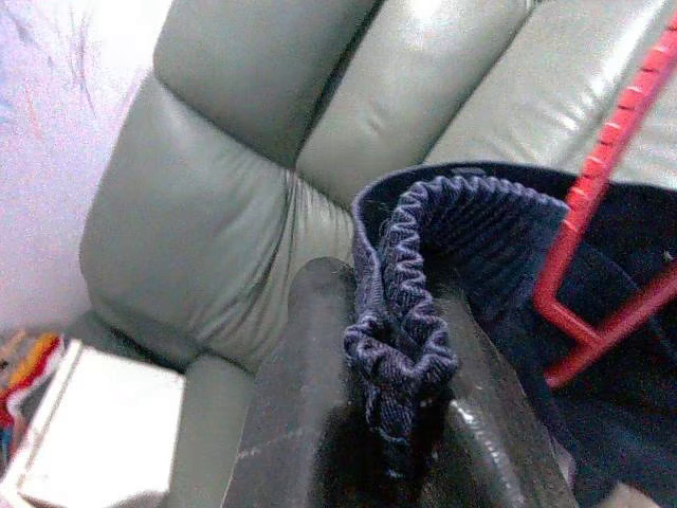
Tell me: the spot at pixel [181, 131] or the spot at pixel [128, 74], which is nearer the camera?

spot at pixel [181, 131]

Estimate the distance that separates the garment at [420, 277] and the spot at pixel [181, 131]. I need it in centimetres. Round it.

90

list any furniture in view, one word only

Couch

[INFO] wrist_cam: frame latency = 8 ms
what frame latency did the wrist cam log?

The logged frame latency is 8 ms.

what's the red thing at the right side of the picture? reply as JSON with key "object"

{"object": "hanger"}

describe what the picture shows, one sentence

A black gripper is holding the elastic waistband of a dark blue garment, with a red hanger beside it and a grey-green leather couch behind.

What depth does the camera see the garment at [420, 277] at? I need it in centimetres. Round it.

7

